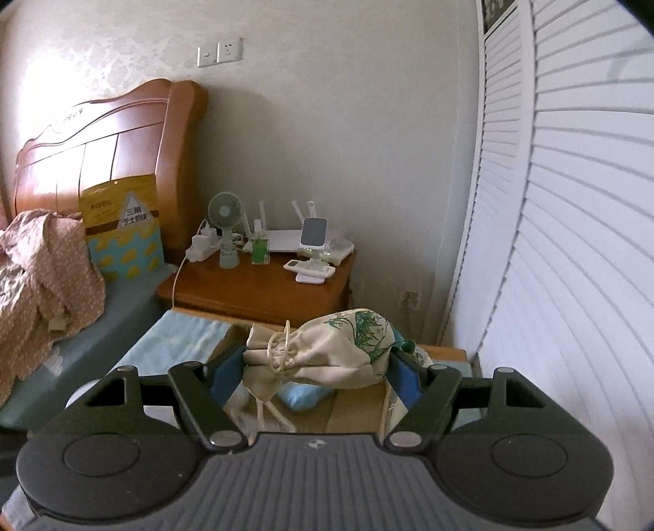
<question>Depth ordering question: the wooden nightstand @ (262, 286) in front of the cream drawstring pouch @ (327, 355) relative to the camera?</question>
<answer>No.</answer>
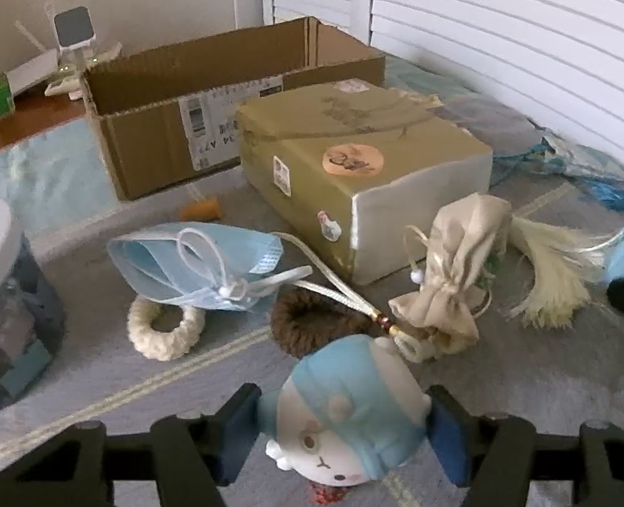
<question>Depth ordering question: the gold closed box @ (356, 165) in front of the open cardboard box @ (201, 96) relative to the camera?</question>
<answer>Yes.</answer>
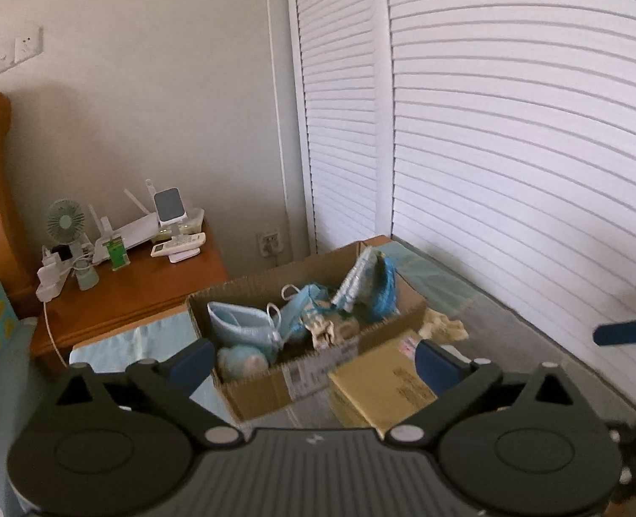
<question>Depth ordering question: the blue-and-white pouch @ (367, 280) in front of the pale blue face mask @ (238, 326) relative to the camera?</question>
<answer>No.</answer>
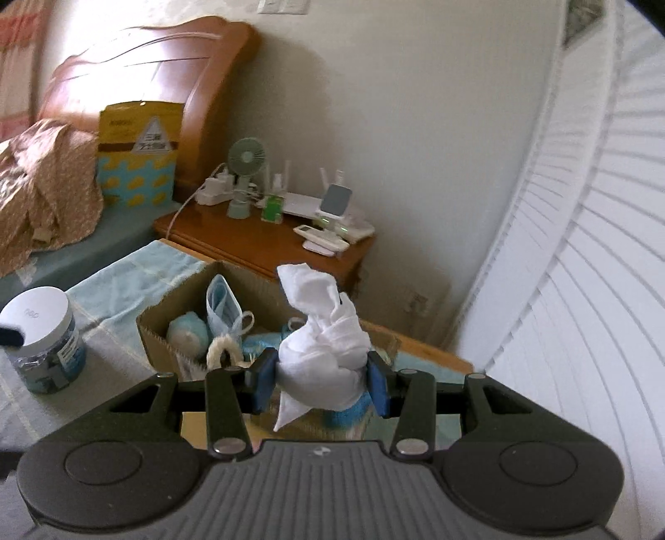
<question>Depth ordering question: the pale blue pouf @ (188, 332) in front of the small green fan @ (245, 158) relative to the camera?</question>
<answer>Yes.</answer>
